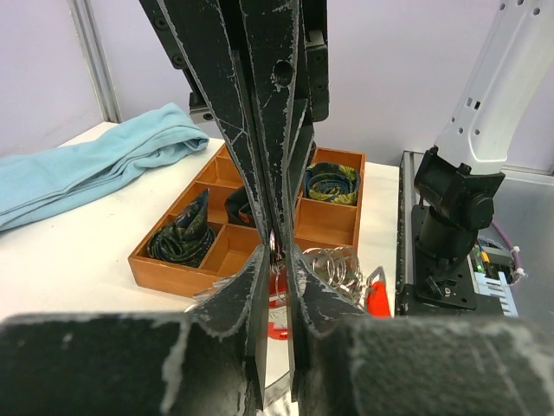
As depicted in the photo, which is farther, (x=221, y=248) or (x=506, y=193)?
(x=506, y=193)

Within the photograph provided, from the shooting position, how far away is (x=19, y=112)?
64.8 cm

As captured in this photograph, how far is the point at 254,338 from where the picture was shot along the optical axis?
75 mm

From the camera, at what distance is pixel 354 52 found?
24.94 inches

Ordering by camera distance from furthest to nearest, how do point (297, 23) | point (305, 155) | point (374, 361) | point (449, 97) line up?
point (449, 97), point (305, 155), point (297, 23), point (374, 361)

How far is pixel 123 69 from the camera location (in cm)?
79.1

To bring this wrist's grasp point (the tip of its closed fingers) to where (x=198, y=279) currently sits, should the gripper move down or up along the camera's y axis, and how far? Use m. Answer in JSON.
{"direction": "down", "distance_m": 0.062}

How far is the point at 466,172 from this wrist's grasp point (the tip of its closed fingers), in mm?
297

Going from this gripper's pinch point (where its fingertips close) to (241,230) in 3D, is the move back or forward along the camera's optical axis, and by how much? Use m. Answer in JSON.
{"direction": "forward", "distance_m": 0.289}

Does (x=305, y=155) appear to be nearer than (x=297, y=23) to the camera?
No

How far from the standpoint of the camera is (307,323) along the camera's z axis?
0.224 feet

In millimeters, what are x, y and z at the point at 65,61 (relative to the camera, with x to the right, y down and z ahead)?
(-467, -315, 719)

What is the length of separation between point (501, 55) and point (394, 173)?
14.13 inches

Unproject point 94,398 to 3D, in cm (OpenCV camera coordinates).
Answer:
(-1.7, 1.7, 3.0)

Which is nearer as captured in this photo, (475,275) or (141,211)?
(475,275)

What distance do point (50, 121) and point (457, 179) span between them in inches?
30.89

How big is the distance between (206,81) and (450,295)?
39.0 cm

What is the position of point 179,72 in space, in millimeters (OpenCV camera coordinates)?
(-232, -305, 761)

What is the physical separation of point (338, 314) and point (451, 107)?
68.6 cm

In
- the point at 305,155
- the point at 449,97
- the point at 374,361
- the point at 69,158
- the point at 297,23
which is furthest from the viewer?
the point at 449,97

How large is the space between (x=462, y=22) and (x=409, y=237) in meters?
0.383

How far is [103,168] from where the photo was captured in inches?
22.53

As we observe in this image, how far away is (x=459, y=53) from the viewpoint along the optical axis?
0.593m

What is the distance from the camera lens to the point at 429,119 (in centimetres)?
67.1

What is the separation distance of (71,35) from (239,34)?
0.802 m

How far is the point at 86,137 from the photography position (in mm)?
764

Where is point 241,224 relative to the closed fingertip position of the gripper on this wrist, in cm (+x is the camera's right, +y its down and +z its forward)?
(-5.1, 0.2, 29.2)
